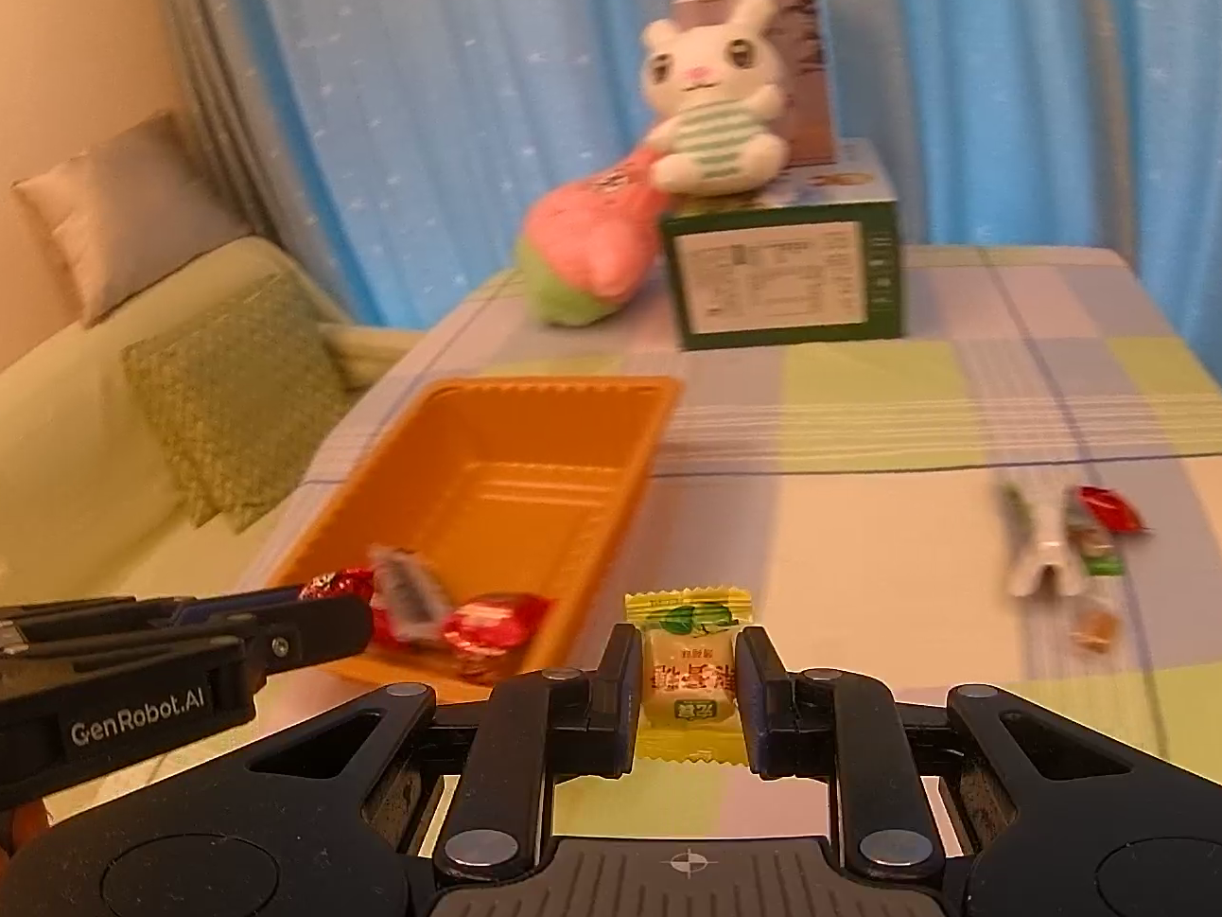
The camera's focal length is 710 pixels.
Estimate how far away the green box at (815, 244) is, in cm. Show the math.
True size ≈ 20.0 cm
Opposite edges: (666, 261), (899, 235)
Size in the image = √((899 - 666)² + (261 - 235)²) = 234 px
Depth = focal length · true size / size in the image = 710 · 20.0 / 234 = 60.7 cm
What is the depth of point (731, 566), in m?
0.434
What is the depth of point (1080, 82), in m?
0.625
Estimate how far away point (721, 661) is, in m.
0.139
